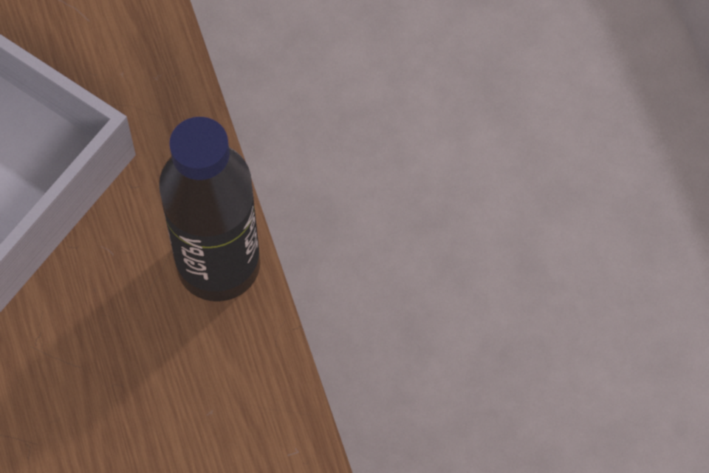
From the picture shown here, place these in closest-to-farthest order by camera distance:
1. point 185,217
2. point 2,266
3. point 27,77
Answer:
point 185,217
point 2,266
point 27,77

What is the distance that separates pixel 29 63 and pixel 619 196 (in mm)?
1117

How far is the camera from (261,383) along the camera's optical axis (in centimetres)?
99.6

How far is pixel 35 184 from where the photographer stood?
1046mm

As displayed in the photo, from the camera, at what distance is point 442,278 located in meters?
1.981

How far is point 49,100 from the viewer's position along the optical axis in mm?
1056

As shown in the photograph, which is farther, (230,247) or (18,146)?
(18,146)

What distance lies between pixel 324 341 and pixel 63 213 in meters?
0.955

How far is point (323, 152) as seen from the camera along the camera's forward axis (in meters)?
2.049

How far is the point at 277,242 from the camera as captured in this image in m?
1.999

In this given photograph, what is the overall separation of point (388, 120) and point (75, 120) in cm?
103.7

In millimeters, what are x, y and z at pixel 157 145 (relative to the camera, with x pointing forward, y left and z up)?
(1061, 120, 55)

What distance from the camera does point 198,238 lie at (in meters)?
0.939

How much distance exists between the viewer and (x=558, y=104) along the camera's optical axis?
2.078 metres

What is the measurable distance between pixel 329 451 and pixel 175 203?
171 mm

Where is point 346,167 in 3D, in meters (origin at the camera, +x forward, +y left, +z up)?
(2.041, 0.010, 0.081)

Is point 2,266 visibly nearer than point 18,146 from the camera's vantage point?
Yes

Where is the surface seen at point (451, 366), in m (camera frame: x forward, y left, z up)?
(1.936, -0.108, -0.145)

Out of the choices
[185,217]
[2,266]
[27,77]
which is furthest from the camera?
[27,77]

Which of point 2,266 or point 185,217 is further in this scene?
point 2,266

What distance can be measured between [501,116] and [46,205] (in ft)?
3.750

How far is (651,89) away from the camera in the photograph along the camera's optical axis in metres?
2.087

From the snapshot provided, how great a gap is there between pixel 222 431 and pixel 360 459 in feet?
3.018
